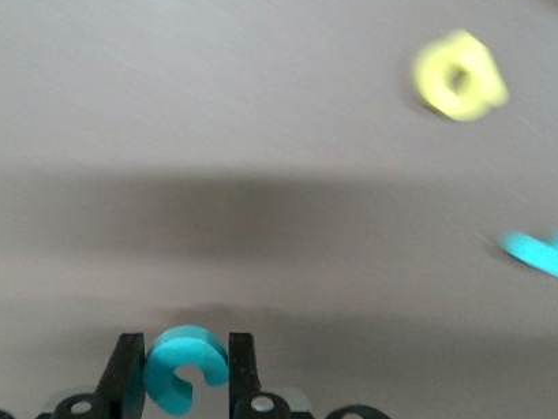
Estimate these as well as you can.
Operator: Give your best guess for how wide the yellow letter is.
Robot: 2.9 cm
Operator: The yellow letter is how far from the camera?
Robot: 19.2 cm
